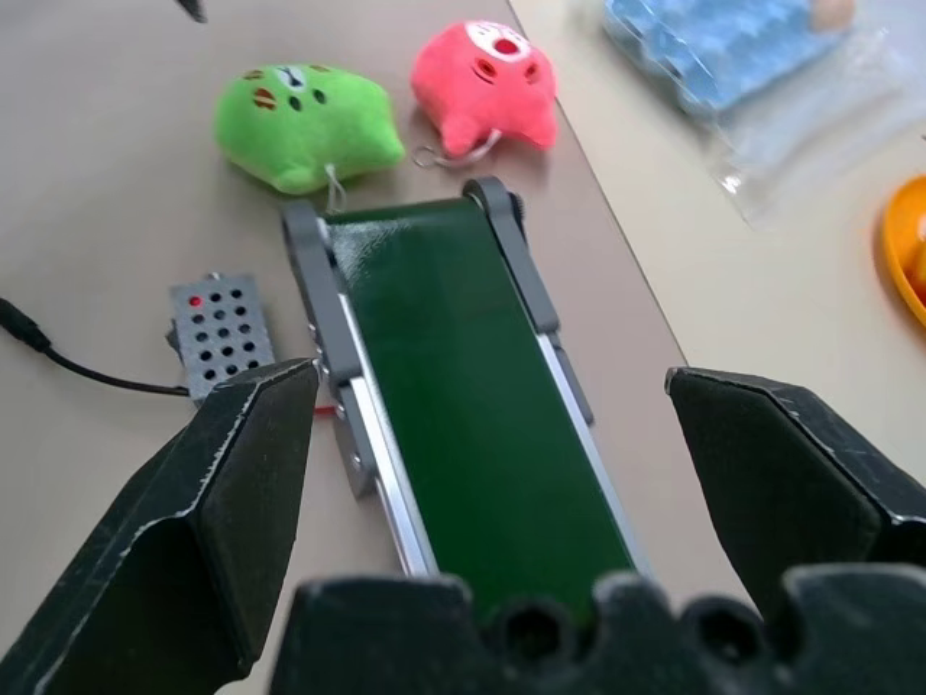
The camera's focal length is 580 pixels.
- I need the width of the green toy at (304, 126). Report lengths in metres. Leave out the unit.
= 0.096
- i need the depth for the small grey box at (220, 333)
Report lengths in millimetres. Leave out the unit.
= 266
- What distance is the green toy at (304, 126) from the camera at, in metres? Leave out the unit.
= 0.304
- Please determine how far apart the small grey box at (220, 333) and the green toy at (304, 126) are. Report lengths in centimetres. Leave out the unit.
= 12.1
